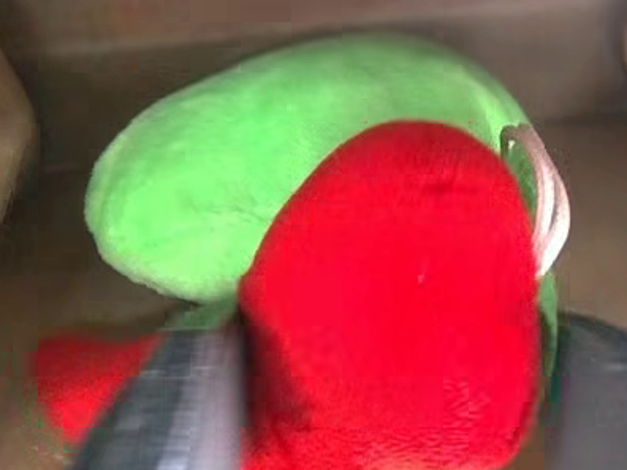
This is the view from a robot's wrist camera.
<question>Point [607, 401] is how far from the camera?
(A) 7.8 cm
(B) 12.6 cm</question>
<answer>A</answer>
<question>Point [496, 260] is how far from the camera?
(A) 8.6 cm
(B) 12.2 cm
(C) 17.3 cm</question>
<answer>A</answer>
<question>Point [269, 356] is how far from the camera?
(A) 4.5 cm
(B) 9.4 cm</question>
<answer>B</answer>
